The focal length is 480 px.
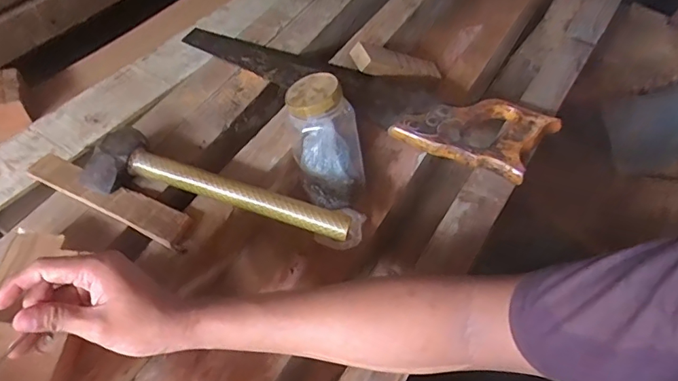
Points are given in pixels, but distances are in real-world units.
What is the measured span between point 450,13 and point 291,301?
1.01m

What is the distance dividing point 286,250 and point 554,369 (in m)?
0.31

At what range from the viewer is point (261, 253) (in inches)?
22.35

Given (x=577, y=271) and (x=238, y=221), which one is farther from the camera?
(x=238, y=221)

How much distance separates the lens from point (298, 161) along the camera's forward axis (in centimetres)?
59.4

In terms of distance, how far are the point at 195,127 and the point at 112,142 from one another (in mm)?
114

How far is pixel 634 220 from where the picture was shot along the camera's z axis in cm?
118.1

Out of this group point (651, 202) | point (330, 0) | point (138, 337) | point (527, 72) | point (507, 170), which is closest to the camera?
point (138, 337)

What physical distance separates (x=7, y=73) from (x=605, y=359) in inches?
37.08

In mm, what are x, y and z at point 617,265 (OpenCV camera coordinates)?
(180, 49, 324)

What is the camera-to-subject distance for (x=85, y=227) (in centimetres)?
51.3

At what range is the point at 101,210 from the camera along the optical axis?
20.21 inches

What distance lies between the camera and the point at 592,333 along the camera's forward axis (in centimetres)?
31.9

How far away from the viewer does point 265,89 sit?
26.00 inches

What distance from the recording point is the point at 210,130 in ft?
2.01

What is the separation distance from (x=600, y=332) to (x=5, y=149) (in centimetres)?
82.5

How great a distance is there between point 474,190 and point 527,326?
24.9 cm

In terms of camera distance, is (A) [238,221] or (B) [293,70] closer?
(A) [238,221]

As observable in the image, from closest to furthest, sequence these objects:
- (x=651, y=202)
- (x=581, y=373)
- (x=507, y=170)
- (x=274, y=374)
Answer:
(x=581, y=373) → (x=274, y=374) → (x=507, y=170) → (x=651, y=202)

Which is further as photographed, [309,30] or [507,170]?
[309,30]

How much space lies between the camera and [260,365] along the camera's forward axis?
47.7cm

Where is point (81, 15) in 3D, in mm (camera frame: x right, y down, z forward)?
(-503, -342, 926)

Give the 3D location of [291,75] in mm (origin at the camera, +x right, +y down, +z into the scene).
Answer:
(-68, -160, 683)
